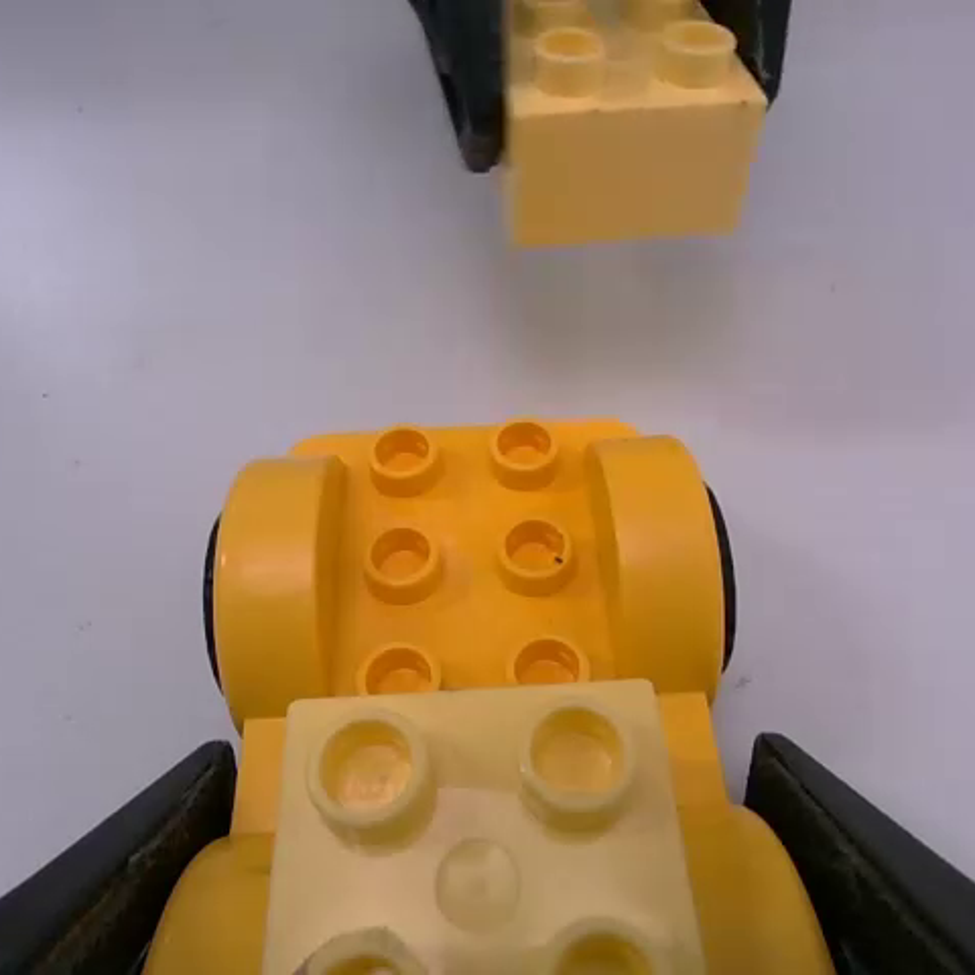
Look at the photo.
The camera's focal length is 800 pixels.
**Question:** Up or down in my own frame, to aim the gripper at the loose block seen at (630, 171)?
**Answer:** Up

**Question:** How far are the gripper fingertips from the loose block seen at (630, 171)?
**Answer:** Roughly 7.8 cm

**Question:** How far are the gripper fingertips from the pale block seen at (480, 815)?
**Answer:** Roughly 3.2 cm

